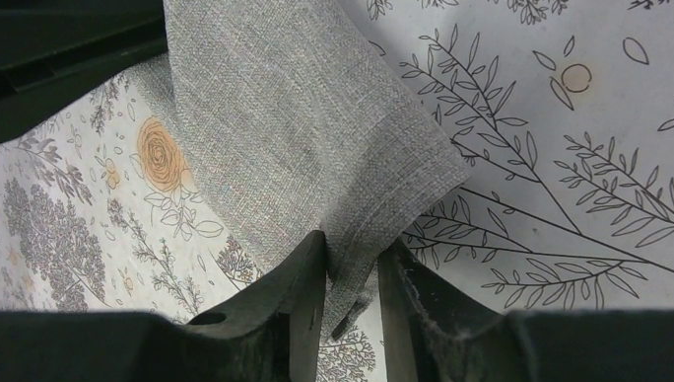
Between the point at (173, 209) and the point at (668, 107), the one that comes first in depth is the point at (668, 107).
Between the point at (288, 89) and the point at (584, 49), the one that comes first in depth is the point at (584, 49).
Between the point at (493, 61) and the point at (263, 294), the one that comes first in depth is the point at (263, 294).
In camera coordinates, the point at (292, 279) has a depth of 9.7 cm.
